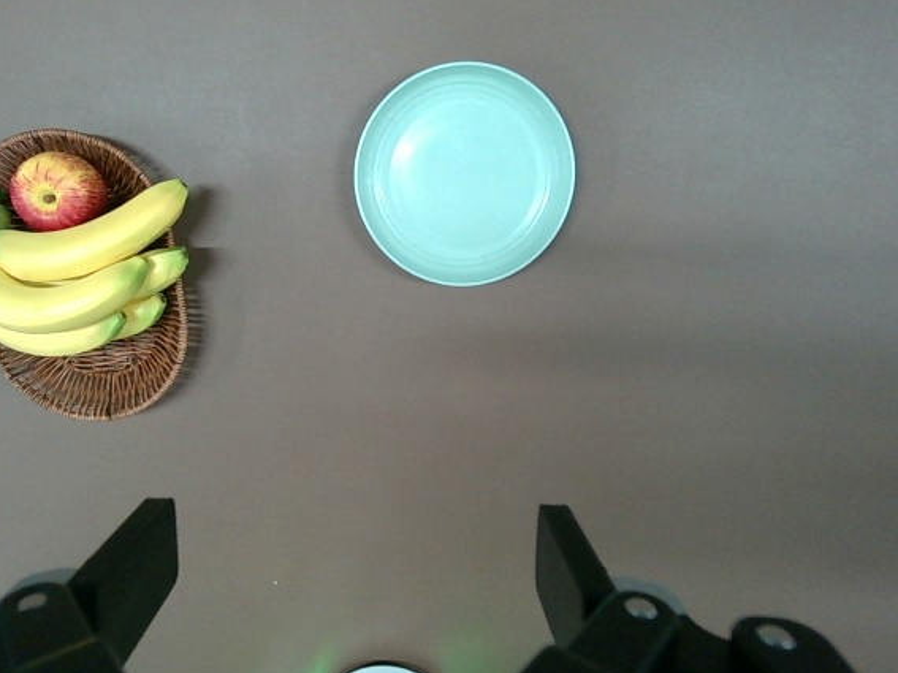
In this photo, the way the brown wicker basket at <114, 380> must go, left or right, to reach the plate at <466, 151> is right.
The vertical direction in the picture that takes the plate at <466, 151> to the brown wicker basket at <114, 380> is down.
